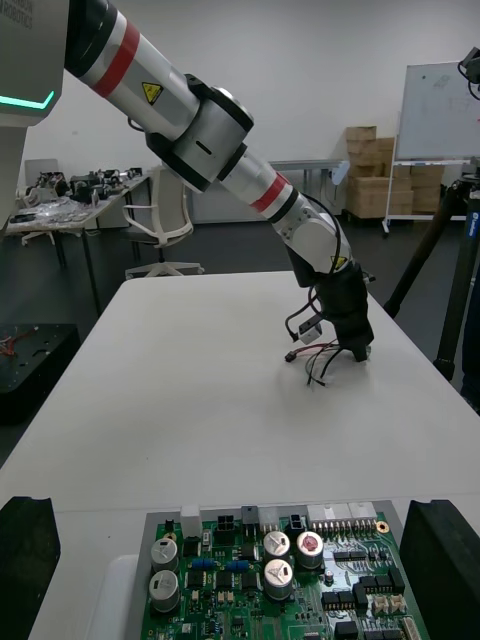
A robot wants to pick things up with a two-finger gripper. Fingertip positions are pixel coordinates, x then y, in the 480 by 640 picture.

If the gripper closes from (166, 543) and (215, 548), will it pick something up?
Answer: No

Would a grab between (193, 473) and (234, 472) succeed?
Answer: No

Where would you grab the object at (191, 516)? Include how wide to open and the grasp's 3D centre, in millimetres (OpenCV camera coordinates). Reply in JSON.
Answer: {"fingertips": [[162, 548], [219, 508]], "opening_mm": 50, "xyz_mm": [-31, 150, 285]}

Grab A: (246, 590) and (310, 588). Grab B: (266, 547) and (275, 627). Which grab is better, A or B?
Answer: A

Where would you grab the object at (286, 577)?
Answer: [[251, 582], [305, 586]]

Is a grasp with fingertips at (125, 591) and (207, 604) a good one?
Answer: Yes

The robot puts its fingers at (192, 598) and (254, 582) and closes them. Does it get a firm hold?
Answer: No

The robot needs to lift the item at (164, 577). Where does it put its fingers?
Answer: [[132, 610], [197, 582]]

